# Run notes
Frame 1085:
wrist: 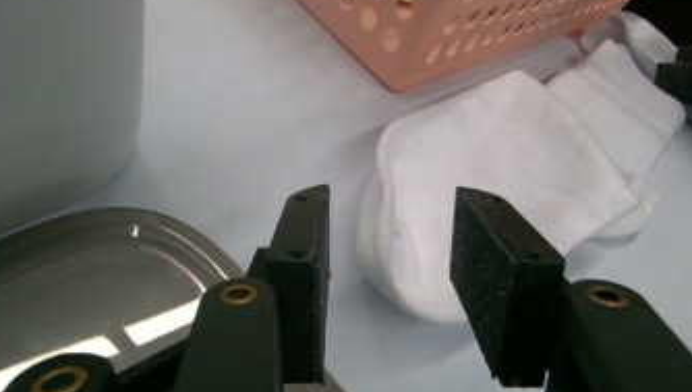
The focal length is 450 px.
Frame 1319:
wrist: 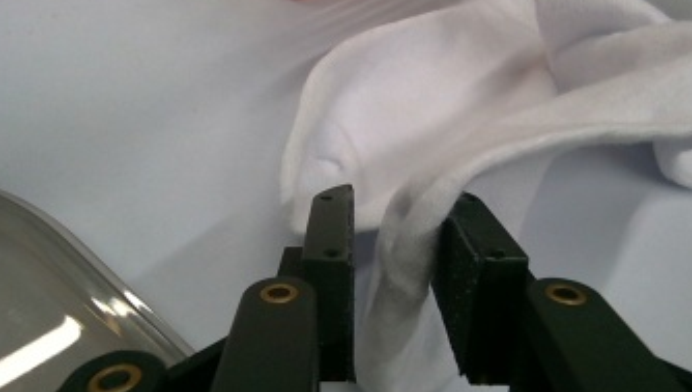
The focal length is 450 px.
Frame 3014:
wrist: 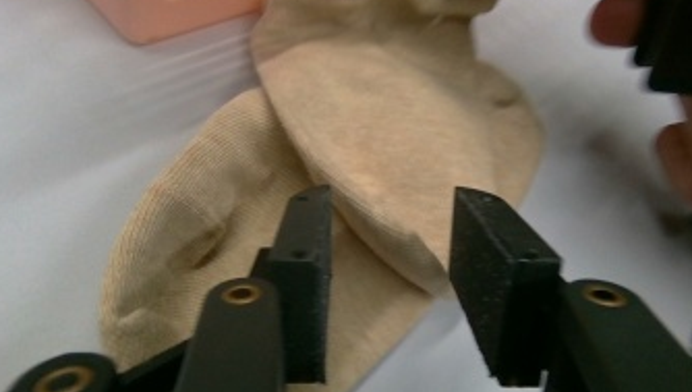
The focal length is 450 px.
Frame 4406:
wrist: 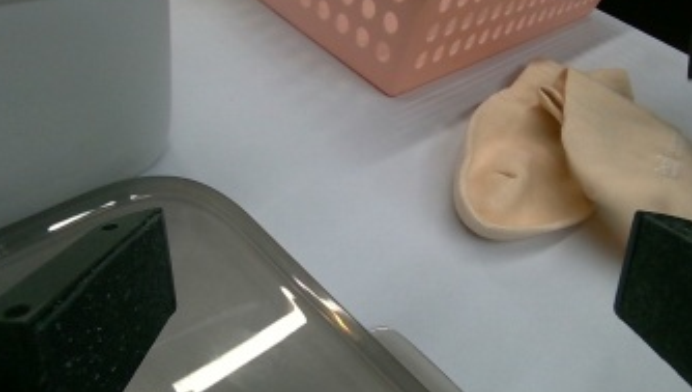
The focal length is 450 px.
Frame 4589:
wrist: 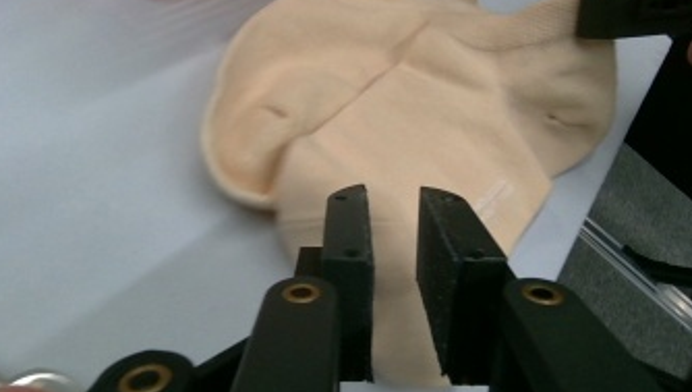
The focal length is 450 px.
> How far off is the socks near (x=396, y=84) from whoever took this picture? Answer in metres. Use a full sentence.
Seen from the camera, the socks near (x=396, y=84) lie at a depth of 0.184m.
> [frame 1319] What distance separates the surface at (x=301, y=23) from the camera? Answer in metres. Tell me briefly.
The surface at (x=301, y=23) appears at a camera distance of 0.170m.
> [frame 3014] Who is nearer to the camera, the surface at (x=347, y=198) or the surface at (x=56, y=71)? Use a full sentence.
Between the surface at (x=347, y=198) and the surface at (x=56, y=71), the one that comes first in depth is the surface at (x=347, y=198).
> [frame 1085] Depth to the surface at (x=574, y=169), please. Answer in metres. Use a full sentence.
The distance between the lens and the surface at (x=574, y=169) is 0.199m.
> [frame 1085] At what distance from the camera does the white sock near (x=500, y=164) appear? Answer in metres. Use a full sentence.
In camera coordinates, the white sock near (x=500, y=164) has a depth of 0.191m.
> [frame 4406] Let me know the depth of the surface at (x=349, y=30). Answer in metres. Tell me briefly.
The camera depth at the surface at (x=349, y=30) is 0.245m.
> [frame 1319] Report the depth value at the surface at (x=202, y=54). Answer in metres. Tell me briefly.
The surface at (x=202, y=54) is at a depth of 0.147m.
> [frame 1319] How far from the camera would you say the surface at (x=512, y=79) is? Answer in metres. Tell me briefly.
The surface at (x=512, y=79) lies at roughly 0.193m from the camera.
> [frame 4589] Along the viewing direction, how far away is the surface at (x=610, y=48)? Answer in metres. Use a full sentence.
From where the picture was taken, the surface at (x=610, y=48) is about 0.190m away.
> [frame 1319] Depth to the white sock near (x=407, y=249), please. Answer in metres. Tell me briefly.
The depth of the white sock near (x=407, y=249) is 0.095m.
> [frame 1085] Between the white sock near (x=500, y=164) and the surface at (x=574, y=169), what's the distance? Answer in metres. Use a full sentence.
From the white sock near (x=500, y=164) to the surface at (x=574, y=169) it is 0.037m.
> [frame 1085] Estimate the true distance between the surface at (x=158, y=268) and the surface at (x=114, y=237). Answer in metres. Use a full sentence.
The vector from the surface at (x=158, y=268) to the surface at (x=114, y=237) has a length of 0.015m.
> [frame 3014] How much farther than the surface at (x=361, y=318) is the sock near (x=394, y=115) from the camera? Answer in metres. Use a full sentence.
Along the optical axis, the sock near (x=394, y=115) lies beyond the surface at (x=361, y=318) by 0.028m.
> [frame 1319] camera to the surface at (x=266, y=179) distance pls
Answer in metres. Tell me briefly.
From the lens, the surface at (x=266, y=179) is about 0.131m away.
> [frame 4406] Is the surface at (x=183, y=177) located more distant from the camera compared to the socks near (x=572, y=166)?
no
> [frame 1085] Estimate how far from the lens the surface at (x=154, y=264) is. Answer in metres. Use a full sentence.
The distance between the camera and the surface at (x=154, y=264) comes out to 0.124m.
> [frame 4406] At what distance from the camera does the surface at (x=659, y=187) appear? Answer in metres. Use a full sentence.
The surface at (x=659, y=187) has a depth from the camera of 0.199m.
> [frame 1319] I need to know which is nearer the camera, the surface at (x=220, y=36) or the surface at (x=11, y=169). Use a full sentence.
Of the surface at (x=220, y=36) and the surface at (x=11, y=169), the lower depth value goes to the surface at (x=11, y=169).
